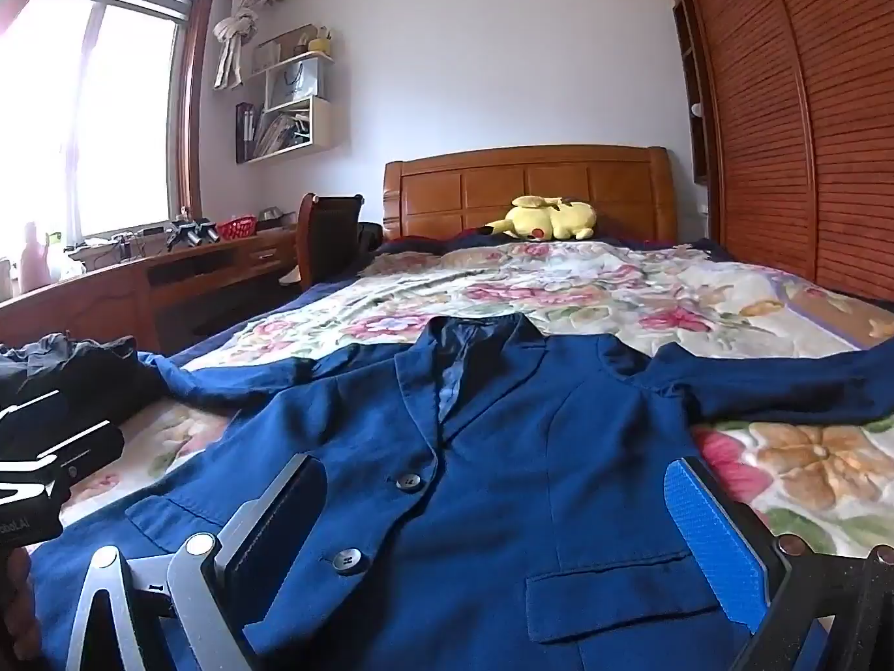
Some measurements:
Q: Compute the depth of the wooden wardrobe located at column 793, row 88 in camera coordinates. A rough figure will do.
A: 711mm.
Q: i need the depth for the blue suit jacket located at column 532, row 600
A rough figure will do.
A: 161mm.
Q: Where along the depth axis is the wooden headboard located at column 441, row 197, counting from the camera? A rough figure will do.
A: 1841mm.
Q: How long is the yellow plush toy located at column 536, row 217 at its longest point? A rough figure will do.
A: 369mm.
